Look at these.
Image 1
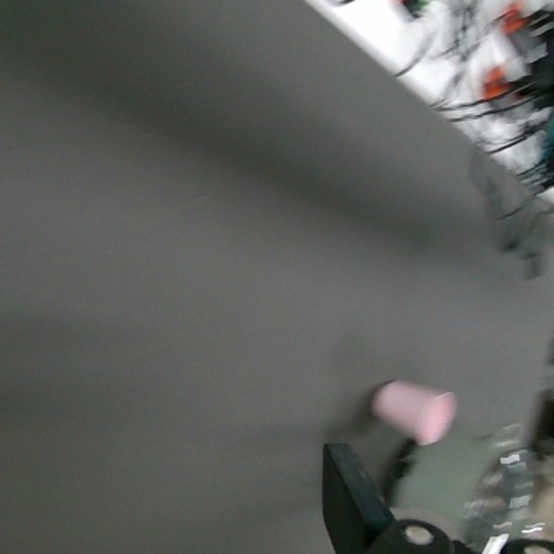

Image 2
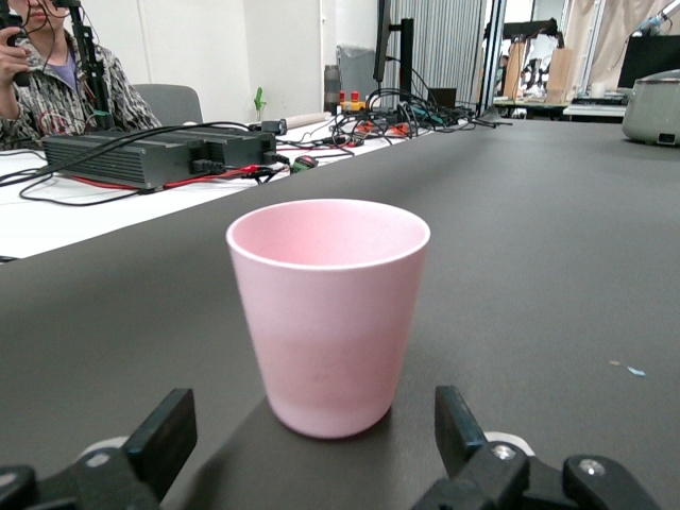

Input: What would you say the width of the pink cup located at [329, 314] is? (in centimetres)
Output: 6.5
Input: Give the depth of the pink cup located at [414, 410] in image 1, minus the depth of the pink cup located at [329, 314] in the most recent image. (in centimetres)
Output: 67.6
